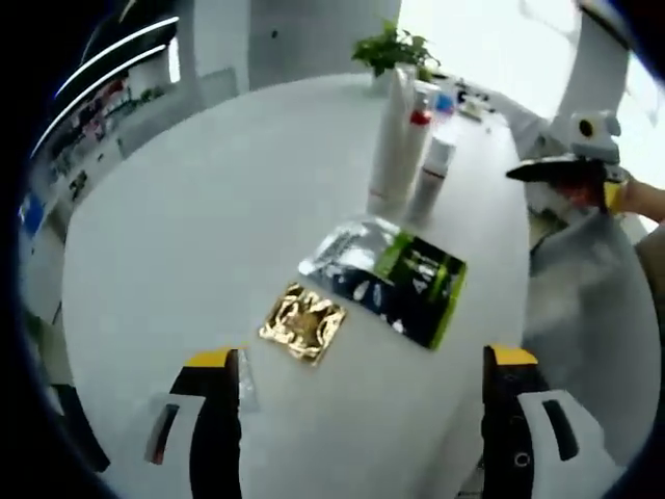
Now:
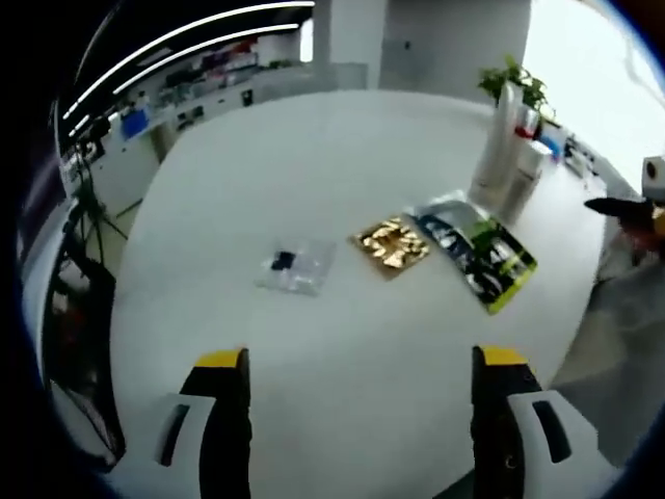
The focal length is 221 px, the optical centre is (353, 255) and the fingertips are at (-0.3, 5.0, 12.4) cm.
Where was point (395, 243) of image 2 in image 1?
[304, 320]
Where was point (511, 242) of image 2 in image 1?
[432, 253]
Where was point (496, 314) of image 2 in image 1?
[438, 348]
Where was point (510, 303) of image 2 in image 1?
[449, 327]
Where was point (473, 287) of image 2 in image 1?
[405, 332]
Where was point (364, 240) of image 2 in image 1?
[272, 329]
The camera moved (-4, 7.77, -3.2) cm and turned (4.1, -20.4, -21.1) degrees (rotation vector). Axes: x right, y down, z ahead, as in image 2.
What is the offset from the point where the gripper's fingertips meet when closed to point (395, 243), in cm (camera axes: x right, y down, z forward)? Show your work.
In image 1: (304, 320)
Lens distortion: small
Without the rotation = (304, 320) rotated by (-4.1, 20.4, 21.1) degrees = (359, 327)
Shift in y = 327 - 243 = 84 px
Pixels from centre = 327 - 255 = 72 px
Depth = (focal length * move down - pixels from centre * move ahead) / shift = (221 * 7.77 - 72 * (-3.2)) / 84 = (1717.17 - (-230.4)) / 84 = 1947.57 / 84 = 23.2 cm
Right of the camera = (x - centre x) * depth / focal length = (395 - 353) * 23.2 / 221 = 4.4 cm
Down from the camera = (y - centre y) * depth / focal length = (243 - 255) * 23.2 / 221 = -1.3 cm
From the fingertips = (right, down, depth) - fingertips = (4.4, -1.3, 23.2) - (-0.3, 5.0, 12.4) = (4.7, -6.3, 10.8) cm
Between the fingers? no
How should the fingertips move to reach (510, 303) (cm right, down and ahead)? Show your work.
In image 1: (449, 327)
Lens distortion: noticeable, but triangulation still works here
Without the rotation = (449, 327) rotated by (-4.1, 20.4, 21.1) degrees = (519, 420)
Shift in y = 420 - 303 = 117 px
Pixels from centre = 420 - 255 = 165 px
Depth = (focal length * move down - pixels from centre * move ahead) / shift = (221 * 7.77 - 165 * (-3.2)) / 117 = (1717.17 - (-528)) / 117 = 2245.17 / 117 = 19.2 cm
Right of the camera ~ 17.0 cm
Down from the camera ~ 5.1 cm
From the fingertips = (right, down, depth) - fingertips = (17.0, 5.1, 19.2) - (-0.3, 5.0, 12.4) = (17.3, 0.1, 6.8) cm
Between the fingers? no
